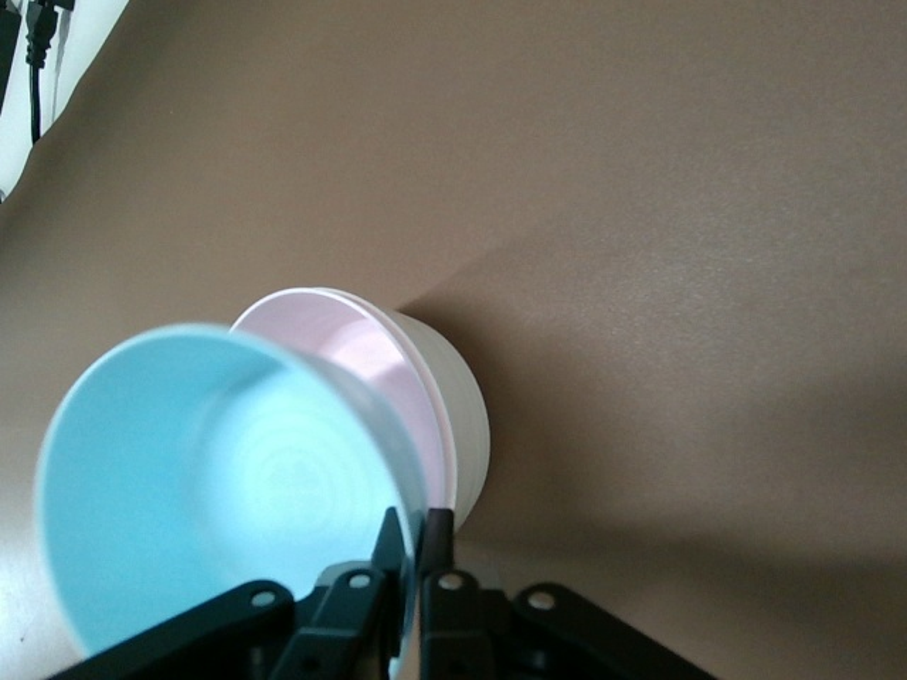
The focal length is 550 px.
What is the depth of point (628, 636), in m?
0.099
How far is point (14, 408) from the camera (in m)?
0.514
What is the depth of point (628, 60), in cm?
18.5
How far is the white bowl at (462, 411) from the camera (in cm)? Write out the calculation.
Actual span ≈ 10.3 cm
Edge pixels: (289, 289), (488, 468)
Apparent span = √((488 − 289)² + (468 − 289)²) = 268 px
Distance from the camera = focal length × actual span / apparent span = 550 × 10.3 / 268 = 21.1 cm
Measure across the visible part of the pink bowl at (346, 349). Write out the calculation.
Actual span ≈ 10.2 cm
Edge pixels: (291, 289), (487, 468)
Apparent span = √((487 − 291)² + (468 − 289)²) = 265 px
